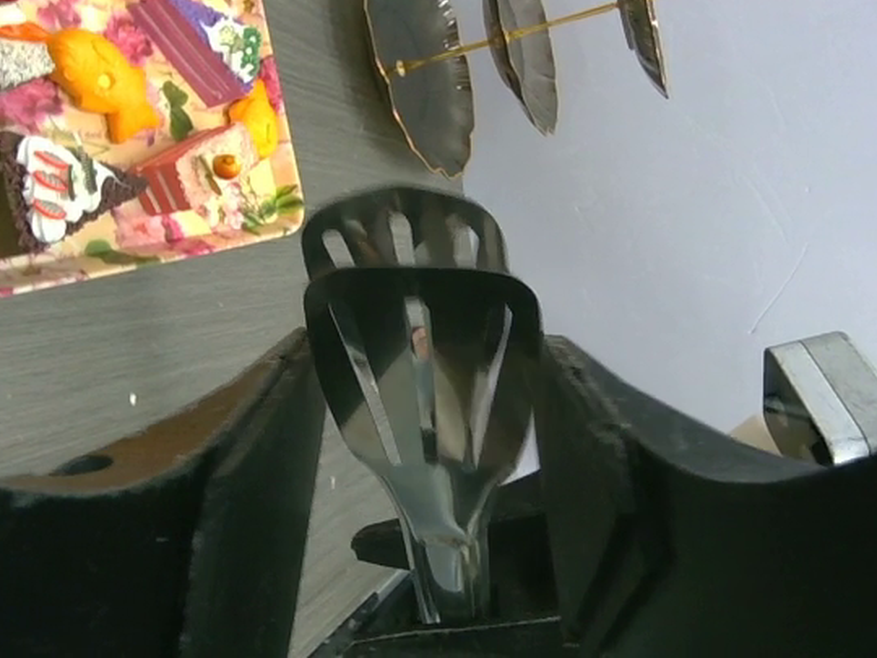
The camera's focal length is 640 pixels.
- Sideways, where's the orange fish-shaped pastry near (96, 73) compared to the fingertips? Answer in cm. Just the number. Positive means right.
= -15.9
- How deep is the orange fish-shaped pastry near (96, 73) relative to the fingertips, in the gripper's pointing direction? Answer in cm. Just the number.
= 18.1
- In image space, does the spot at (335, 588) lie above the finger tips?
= no
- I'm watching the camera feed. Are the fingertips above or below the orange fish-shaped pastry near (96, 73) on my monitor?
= below
